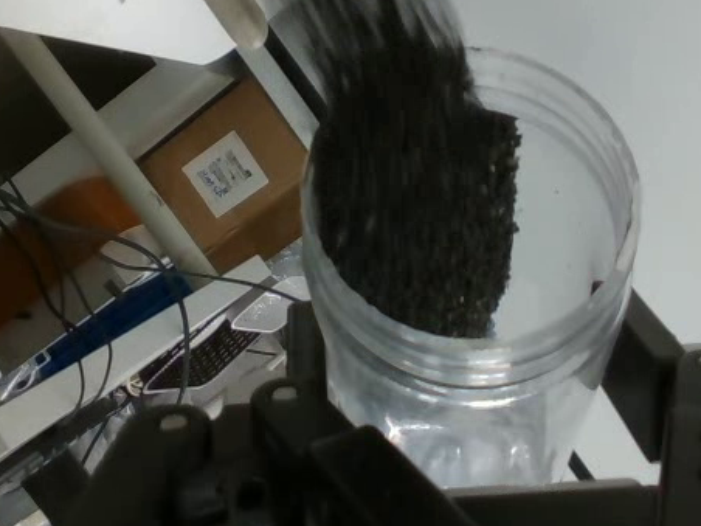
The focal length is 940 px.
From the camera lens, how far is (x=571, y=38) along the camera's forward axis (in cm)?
108.9

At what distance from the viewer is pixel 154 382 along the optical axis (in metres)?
1.64

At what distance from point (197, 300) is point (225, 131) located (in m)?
0.38

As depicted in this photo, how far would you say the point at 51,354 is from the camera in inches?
51.47

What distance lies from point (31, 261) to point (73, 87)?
0.834 feet

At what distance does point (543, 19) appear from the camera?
43.02 inches

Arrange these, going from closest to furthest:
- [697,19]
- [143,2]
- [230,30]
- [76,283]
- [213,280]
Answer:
[230,30] → [143,2] → [697,19] → [213,280] → [76,283]

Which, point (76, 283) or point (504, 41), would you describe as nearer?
point (504, 41)

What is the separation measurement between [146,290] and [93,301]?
0.08m

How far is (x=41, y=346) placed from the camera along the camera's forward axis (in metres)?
1.32

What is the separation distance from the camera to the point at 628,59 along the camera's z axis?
107.4 cm

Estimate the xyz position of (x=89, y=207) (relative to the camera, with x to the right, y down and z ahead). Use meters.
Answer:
(-0.365, -0.078, 1.300)

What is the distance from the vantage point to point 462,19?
3.700 ft

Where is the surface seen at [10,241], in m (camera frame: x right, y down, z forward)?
(-0.477, -0.031, 1.305)

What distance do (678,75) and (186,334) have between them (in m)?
0.61

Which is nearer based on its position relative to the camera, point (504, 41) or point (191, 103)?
point (504, 41)

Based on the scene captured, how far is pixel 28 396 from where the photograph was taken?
0.78 metres
